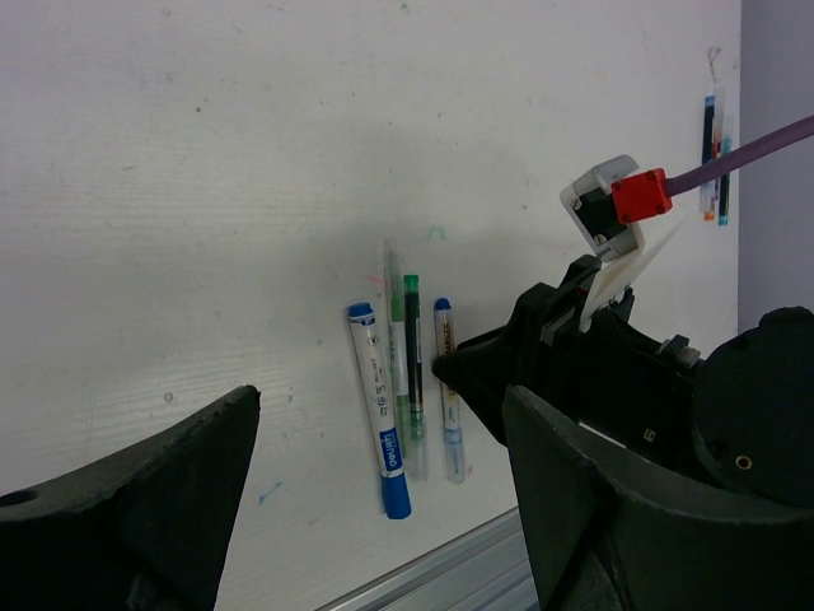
How far into the scene is the green pen at (391, 257), counting from the camera?
[A] 7.6 inches
[B] 20.9 inches
[C] 12.6 inches
[C] 12.6 inches
